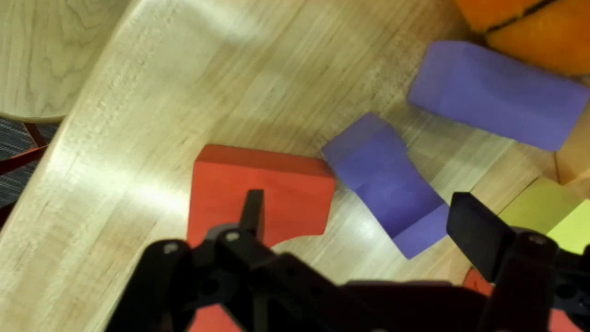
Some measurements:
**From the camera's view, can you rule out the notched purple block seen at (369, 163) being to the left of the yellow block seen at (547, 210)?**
No.

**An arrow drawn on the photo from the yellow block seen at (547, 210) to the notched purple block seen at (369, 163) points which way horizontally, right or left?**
Left.

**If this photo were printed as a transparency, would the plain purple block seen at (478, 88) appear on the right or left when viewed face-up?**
Right.

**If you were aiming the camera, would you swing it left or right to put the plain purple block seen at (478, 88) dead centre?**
Right.

